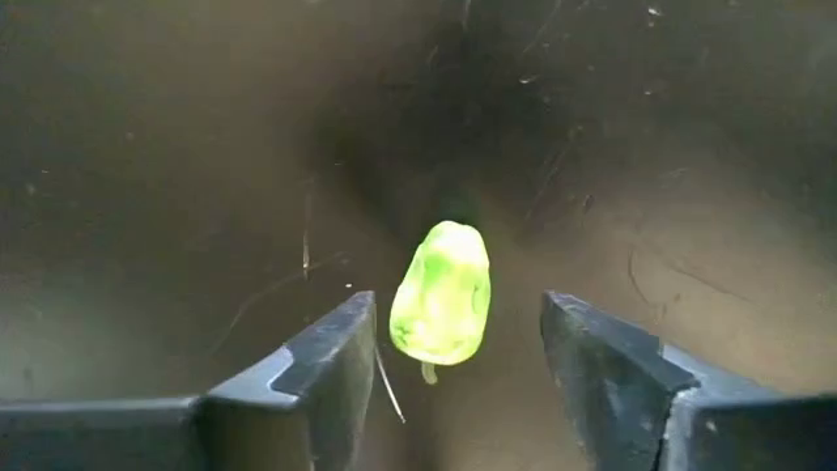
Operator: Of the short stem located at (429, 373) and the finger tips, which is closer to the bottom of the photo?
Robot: the short stem located at (429, 373)
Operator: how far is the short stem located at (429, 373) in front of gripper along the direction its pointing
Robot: 3.4cm
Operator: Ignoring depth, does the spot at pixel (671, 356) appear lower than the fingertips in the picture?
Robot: yes
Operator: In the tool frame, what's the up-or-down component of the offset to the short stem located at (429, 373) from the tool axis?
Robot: 4.8cm down
